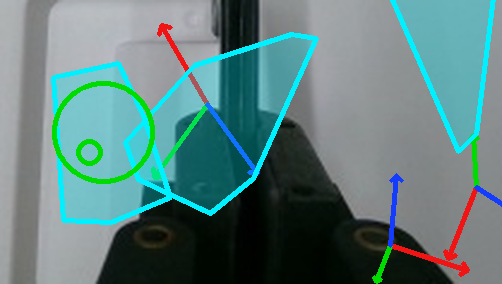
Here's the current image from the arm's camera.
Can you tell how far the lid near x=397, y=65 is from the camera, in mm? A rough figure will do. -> 127
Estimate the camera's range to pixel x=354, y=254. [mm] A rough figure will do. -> 69
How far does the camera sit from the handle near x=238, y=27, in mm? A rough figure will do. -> 91
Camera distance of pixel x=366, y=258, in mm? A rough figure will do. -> 68
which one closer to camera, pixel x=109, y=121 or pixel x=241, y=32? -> pixel x=241, y=32
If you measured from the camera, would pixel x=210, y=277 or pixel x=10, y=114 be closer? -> pixel x=210, y=277
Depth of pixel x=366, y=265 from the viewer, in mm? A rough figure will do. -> 67
